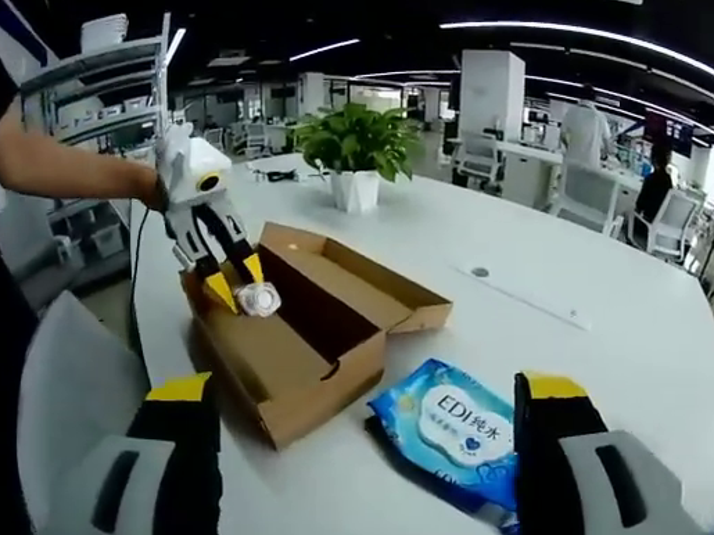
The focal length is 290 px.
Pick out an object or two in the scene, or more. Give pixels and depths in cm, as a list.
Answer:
- wipes pack (455, 428): 24.7 cm
- matt brown cardboard shoe box (295, 338): 41.2 cm
- smooth white table (587, 352): 34.6 cm

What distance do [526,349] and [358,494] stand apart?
30.9cm

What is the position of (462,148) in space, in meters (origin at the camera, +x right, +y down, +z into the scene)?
(1.268, -1.420, 3.156)

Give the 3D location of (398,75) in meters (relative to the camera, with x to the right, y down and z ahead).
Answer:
(0.888, -4.191, 5.361)

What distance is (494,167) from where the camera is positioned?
112.32 inches

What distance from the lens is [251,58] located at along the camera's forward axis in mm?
4810

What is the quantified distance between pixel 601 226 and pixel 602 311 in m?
1.552

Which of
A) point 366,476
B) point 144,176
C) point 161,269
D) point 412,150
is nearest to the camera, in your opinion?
point 366,476

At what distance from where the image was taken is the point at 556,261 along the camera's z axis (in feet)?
1.957

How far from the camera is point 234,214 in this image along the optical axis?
318mm

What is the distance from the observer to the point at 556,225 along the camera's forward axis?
0.796 meters

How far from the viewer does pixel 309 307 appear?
0.404 m

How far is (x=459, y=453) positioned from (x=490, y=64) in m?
5.942

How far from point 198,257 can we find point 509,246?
26.68 inches

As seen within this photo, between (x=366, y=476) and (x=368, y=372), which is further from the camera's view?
(x=368, y=372)

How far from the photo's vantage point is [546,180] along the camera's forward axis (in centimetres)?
272.0

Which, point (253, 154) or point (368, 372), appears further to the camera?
point (253, 154)

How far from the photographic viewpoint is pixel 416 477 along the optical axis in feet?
0.770
